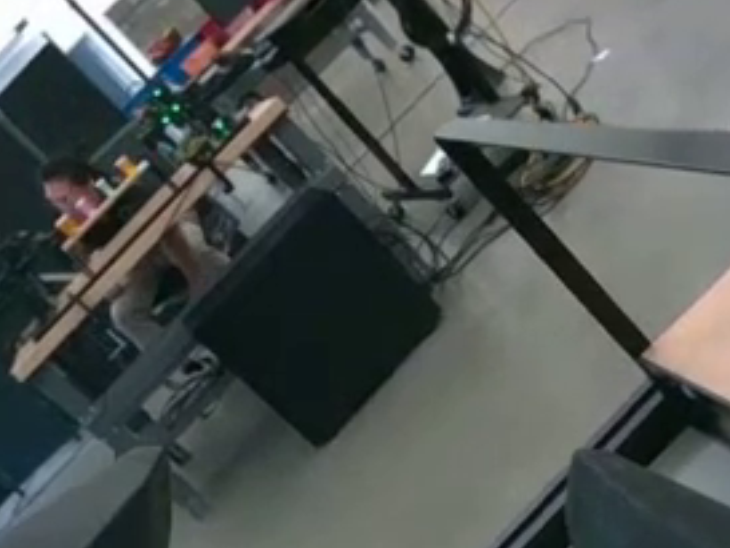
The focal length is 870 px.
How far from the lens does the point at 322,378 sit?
2.490 metres

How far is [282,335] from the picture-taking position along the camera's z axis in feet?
8.023

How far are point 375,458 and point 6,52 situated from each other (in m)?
2.212

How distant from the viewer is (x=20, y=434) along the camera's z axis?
10.270 feet

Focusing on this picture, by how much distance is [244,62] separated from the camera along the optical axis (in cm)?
275.4

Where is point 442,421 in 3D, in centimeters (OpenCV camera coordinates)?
(18.1, 35.5, 208.8)

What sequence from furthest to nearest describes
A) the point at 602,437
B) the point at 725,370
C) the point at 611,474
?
the point at 602,437 > the point at 725,370 > the point at 611,474

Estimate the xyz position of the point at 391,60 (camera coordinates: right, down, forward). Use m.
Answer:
(0.092, -0.821, 3.430)

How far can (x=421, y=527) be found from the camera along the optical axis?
5.870 feet

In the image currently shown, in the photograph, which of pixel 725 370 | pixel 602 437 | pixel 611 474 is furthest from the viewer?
pixel 602 437

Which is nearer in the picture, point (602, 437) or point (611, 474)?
point (611, 474)

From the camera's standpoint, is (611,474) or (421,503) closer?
(611,474)

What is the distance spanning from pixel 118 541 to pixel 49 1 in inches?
140.47

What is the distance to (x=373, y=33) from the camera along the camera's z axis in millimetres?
3400

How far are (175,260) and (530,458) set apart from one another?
4.500 feet

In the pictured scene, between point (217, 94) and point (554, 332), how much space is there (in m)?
1.374

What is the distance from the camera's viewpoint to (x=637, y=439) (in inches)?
15.56

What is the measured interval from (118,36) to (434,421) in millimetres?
2030

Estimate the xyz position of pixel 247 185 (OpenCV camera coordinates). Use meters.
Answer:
(-0.383, -0.279, 2.779)

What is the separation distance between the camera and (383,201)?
3062mm

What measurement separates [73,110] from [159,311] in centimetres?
101.9

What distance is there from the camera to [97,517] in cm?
8.0
